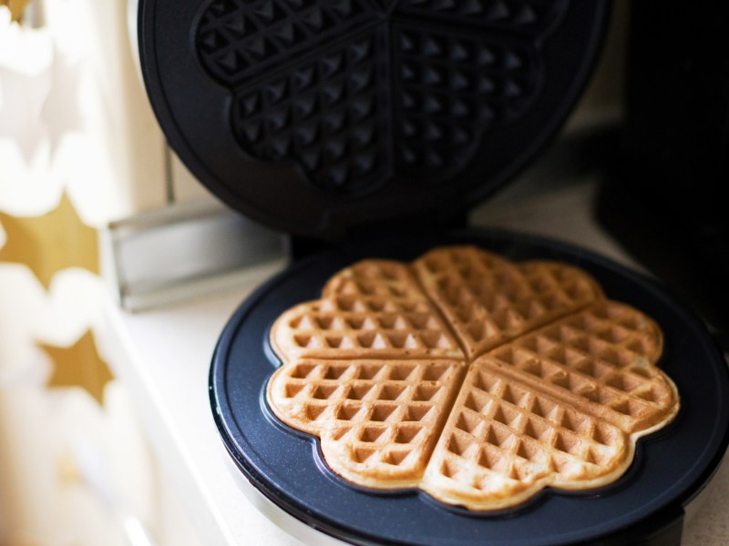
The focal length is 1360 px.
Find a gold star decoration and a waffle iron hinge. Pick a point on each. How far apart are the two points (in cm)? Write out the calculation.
Gold star decoration: at (79, 367), depth ≈ 75.4 cm
Waffle iron hinge: at (379, 232), depth ≈ 72.0 cm
Offset across the image ≈ 18.1 cm
Depth offset = 75.4 − 72.0 = 3.4 cm
Straight-line distance = √(offset across the image² + depth offset²) = √(18.1² + 3.4²) = 18.4 cm
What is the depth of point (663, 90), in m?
0.722
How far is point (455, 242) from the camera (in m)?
0.724
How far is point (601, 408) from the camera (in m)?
0.610
